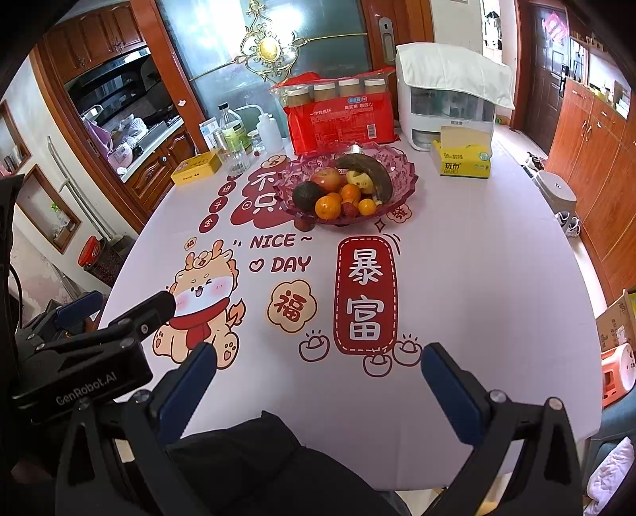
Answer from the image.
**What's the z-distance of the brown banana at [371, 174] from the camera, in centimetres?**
The distance between the lens and the brown banana at [371, 174] is 40.8 cm.

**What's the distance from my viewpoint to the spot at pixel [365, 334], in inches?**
In camera coordinates, the spot at pixel [365, 334] has a depth of 13.0 in.

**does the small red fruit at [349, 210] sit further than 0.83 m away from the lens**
No

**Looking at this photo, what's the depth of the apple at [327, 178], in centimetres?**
Looking through the camera, the apple at [327, 178] is about 45.0 cm away.

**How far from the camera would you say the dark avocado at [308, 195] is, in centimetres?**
The distance from the camera to the dark avocado at [308, 195] is 39.7 cm.

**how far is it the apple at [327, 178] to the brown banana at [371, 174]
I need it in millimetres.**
From the apple at [327, 178] to the brown banana at [371, 174] it is 89 mm.

